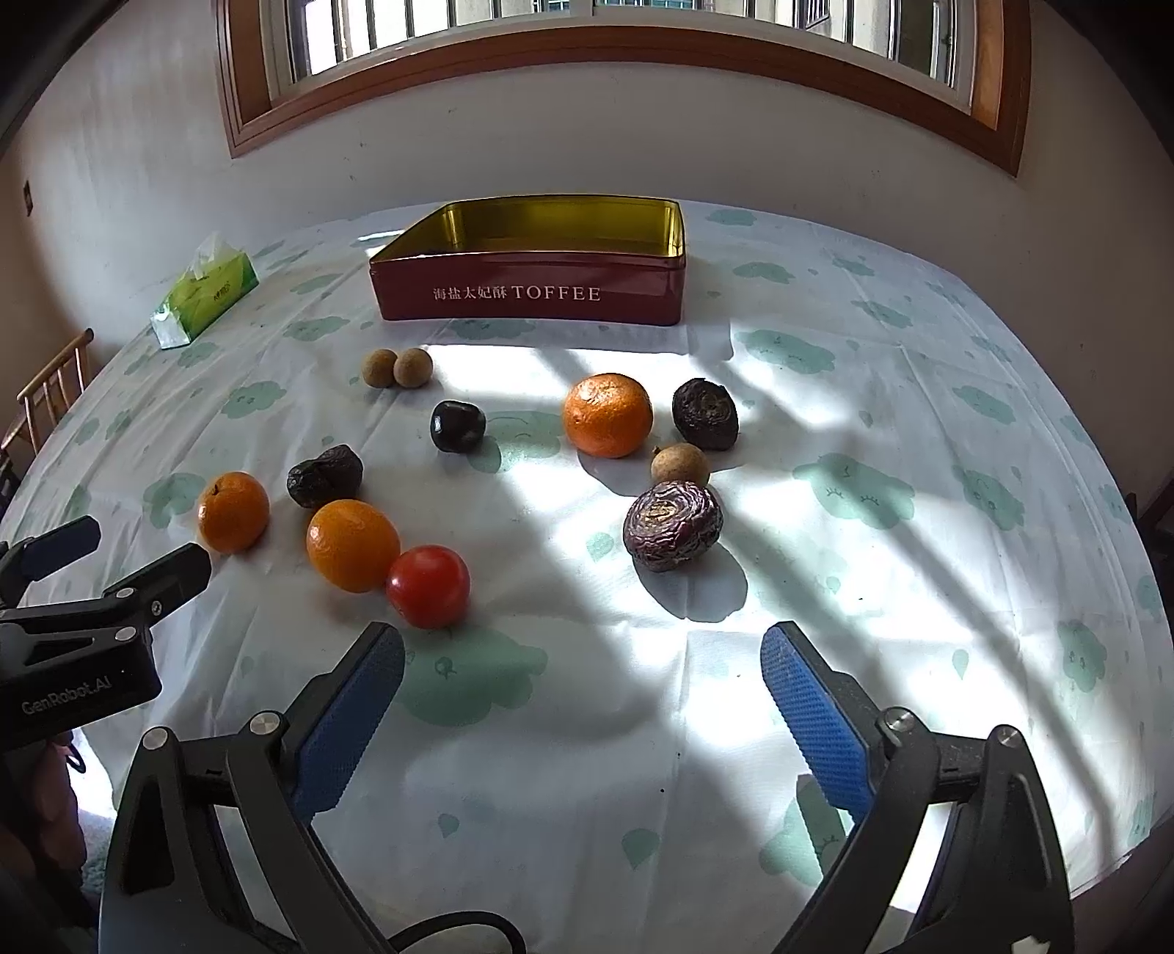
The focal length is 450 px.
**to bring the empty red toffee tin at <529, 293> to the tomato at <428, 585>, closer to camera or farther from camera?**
Closer.

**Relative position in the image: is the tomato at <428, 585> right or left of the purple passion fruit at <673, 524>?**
Left.

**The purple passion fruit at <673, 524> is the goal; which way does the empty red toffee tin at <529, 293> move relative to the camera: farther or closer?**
Closer.

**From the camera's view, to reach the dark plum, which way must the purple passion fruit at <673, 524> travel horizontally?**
Left.

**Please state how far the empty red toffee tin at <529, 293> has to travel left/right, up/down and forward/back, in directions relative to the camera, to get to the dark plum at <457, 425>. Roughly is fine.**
Left: 2 centimeters, down: 11 centimeters and back: 8 centimeters.

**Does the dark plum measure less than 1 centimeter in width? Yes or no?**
No.

